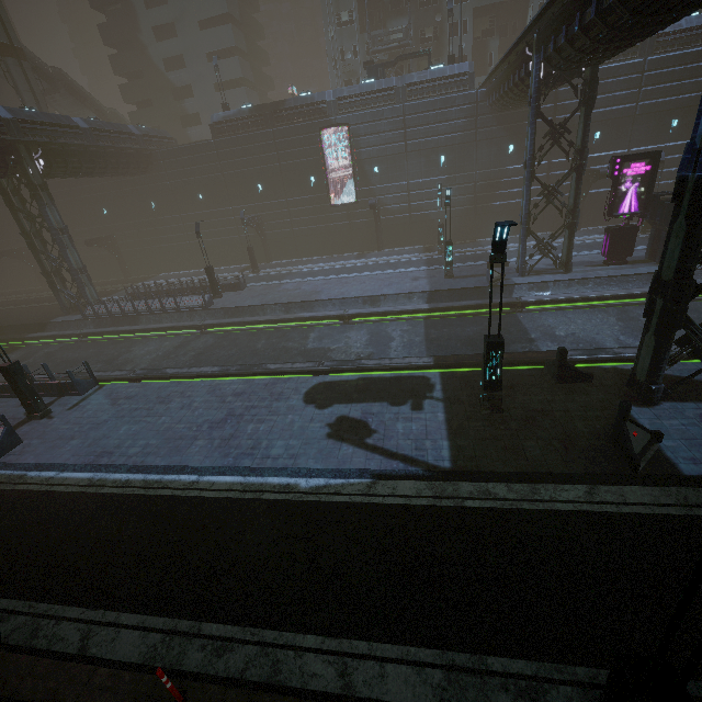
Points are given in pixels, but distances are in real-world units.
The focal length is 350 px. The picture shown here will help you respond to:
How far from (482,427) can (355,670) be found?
6648 mm

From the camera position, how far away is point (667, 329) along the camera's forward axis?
29.7 ft

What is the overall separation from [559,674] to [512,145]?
35155mm

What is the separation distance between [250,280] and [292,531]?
2686cm

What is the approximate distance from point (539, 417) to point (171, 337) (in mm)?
22755

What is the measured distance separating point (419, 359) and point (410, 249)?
2157 cm

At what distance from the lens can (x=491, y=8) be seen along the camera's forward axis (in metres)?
37.7

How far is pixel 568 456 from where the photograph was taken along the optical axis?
888 centimetres

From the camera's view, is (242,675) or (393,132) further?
(393,132)

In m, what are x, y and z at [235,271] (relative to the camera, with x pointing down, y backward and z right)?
(-8.18, -36.09, -11.90)

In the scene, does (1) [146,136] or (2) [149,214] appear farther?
(2) [149,214]

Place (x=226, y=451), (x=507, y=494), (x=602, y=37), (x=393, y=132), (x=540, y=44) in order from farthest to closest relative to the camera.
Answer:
(x=393, y=132), (x=540, y=44), (x=602, y=37), (x=226, y=451), (x=507, y=494)

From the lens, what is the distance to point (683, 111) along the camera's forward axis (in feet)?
90.1

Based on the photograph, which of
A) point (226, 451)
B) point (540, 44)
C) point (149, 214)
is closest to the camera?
point (226, 451)

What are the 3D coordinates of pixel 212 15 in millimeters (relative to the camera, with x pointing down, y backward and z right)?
(-38695, -40531, -16023)

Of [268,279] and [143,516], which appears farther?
[268,279]

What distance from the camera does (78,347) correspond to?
24953mm

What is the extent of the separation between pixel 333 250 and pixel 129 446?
1143 inches

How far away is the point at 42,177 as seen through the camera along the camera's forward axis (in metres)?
25.1

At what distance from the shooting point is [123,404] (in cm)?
1444

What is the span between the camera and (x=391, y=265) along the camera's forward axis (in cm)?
2919

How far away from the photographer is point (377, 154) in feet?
105

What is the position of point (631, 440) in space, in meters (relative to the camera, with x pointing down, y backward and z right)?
(2.13, -8.36, 6.67)
